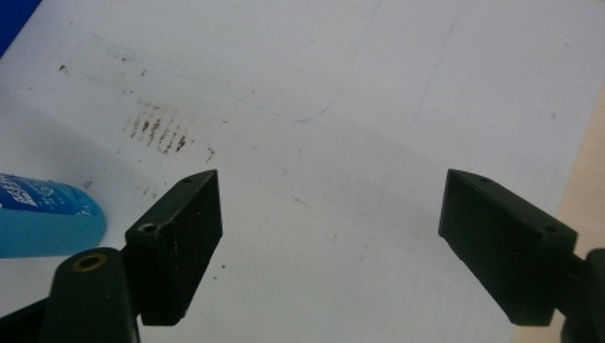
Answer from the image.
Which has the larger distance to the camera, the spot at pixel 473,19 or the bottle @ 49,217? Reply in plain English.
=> Probably the spot at pixel 473,19.
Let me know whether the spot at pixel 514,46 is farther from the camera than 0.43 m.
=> no
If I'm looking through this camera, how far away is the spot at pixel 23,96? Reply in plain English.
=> It's 0.342 m away.
